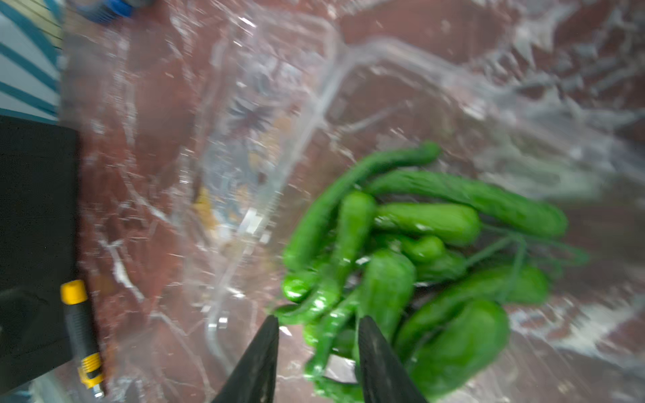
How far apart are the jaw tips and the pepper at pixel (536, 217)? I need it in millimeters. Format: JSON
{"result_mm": 100}
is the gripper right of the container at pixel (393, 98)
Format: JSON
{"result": false}
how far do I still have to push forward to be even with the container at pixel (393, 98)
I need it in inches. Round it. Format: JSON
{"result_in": 3}
